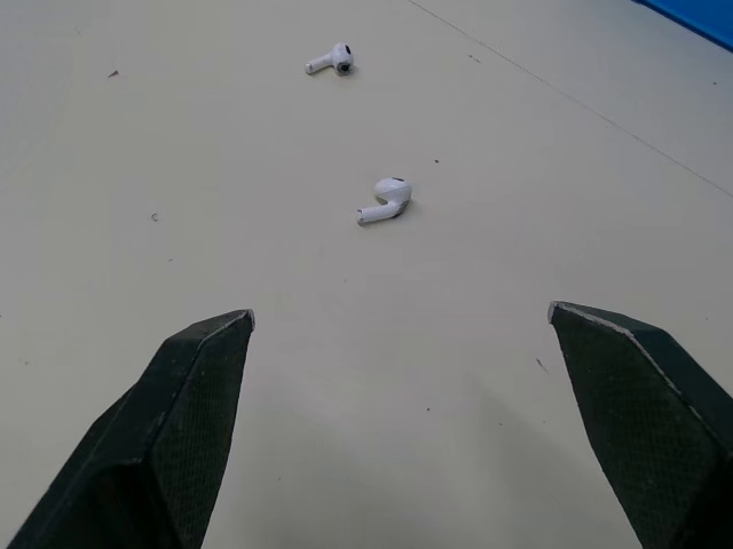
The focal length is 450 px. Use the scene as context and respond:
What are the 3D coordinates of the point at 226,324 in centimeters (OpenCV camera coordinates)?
(-2.7, 0.9, 8.7)

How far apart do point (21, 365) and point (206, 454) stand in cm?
10.4

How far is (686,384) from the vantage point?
6.4cm

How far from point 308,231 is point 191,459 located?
0.430 ft

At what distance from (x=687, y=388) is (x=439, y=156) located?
18.3 cm

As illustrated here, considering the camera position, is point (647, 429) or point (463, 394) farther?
point (463, 394)

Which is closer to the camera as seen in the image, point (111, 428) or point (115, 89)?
point (111, 428)

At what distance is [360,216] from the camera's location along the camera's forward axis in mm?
191

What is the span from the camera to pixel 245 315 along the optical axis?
100 millimetres

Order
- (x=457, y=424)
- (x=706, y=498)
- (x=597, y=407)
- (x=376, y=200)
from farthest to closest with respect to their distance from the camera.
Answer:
(x=376, y=200) > (x=457, y=424) > (x=597, y=407) > (x=706, y=498)

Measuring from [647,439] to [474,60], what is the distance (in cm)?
27.7

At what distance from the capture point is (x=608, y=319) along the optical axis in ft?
0.269

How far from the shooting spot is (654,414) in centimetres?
6.7

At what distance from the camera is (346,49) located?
250mm

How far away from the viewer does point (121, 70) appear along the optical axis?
0.225 meters

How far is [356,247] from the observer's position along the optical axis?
0.190m

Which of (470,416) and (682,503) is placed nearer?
(682,503)

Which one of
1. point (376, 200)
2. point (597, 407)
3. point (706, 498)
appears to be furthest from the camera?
point (376, 200)

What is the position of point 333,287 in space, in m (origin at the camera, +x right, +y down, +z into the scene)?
(-0.013, 0.004, 0.177)

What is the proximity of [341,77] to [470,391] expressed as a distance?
0.190m

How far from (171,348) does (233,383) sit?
19 millimetres

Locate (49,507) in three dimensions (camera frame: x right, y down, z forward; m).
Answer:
(-0.039, 0.028, 0.054)

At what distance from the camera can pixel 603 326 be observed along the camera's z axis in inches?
3.20
